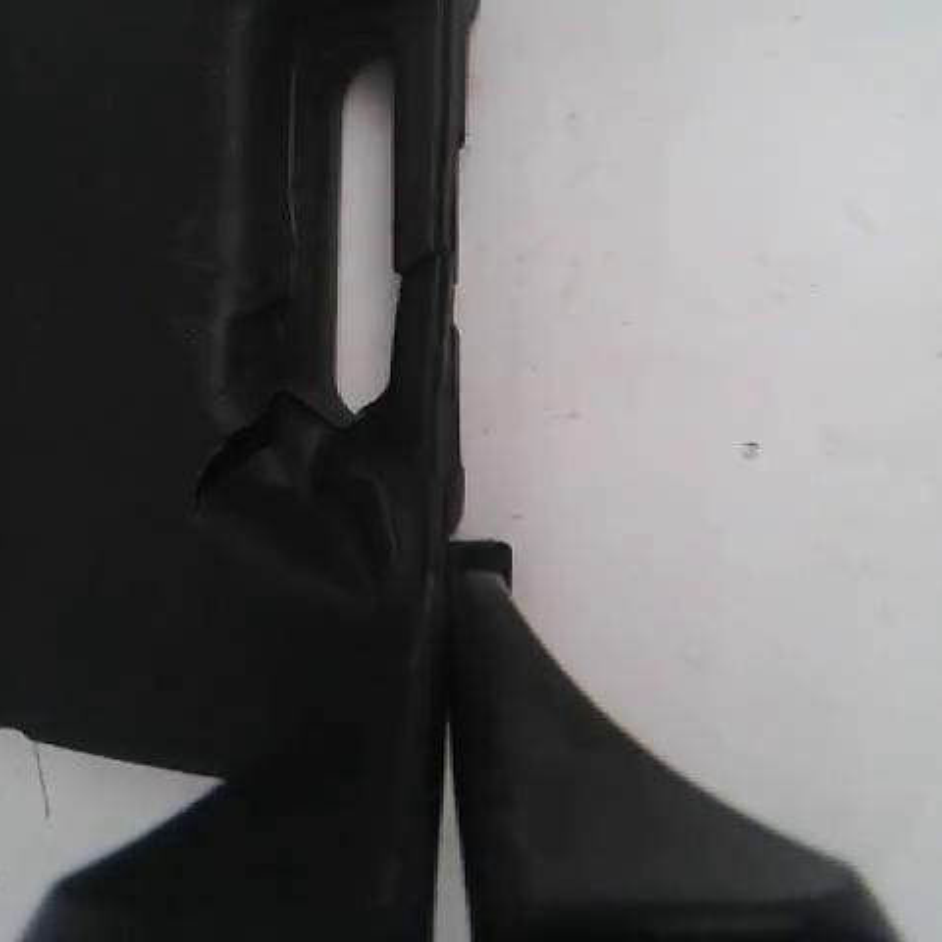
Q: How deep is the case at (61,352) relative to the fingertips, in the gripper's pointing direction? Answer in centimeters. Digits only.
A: 13.8
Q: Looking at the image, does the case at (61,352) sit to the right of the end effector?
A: no
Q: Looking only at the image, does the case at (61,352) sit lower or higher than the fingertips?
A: higher
